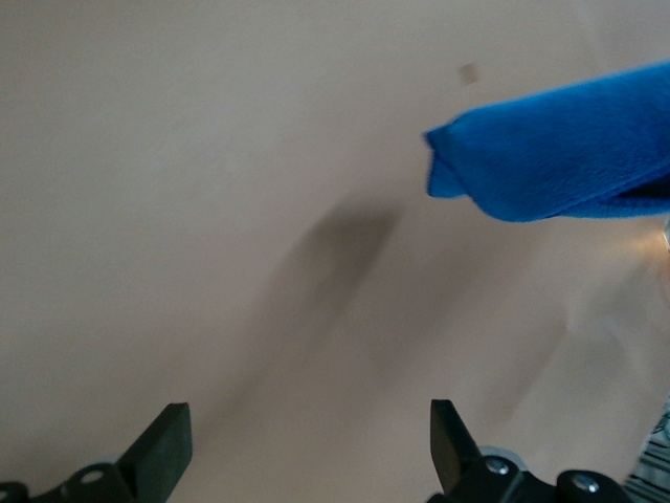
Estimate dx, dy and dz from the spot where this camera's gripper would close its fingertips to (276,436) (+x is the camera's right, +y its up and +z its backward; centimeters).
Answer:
(-5.1, -11.9, -24.2)

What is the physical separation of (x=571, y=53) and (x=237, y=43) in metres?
0.53

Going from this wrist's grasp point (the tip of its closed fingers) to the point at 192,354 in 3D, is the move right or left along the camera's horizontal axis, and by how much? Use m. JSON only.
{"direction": "left", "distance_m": 0.122}

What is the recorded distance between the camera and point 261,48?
393 millimetres

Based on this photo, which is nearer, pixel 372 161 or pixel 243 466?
pixel 243 466

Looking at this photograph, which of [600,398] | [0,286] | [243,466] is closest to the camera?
[0,286]

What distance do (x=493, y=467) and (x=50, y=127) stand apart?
373 millimetres

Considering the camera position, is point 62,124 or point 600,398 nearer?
point 62,124

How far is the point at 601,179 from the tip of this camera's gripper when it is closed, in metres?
0.22

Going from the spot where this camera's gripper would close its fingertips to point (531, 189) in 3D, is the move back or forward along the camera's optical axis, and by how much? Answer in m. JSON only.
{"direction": "forward", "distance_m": 0.098}

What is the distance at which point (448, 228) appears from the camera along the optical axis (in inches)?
20.03

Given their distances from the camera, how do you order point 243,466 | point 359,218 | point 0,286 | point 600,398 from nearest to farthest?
point 0,286 → point 243,466 → point 359,218 → point 600,398

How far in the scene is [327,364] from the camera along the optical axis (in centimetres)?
43.2

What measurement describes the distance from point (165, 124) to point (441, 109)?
0.32 metres

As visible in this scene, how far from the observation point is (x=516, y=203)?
0.27 meters

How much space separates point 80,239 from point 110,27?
0.18m

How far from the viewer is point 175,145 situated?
35.8 cm

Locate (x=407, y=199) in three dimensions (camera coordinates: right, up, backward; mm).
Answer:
(82, 66, -479)

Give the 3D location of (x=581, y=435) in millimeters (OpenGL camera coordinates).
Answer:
(393, -290, -649)

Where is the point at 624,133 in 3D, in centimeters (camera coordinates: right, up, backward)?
(16.6, 7.1, -23.4)

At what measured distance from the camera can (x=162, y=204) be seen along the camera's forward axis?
1.161ft

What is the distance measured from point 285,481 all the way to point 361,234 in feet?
0.88

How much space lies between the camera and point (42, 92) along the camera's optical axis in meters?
0.31

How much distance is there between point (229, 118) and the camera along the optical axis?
38.0 centimetres

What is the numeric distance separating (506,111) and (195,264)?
281 mm

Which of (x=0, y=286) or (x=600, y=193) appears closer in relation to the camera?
(x=600, y=193)

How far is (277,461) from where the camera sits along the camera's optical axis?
0.41m
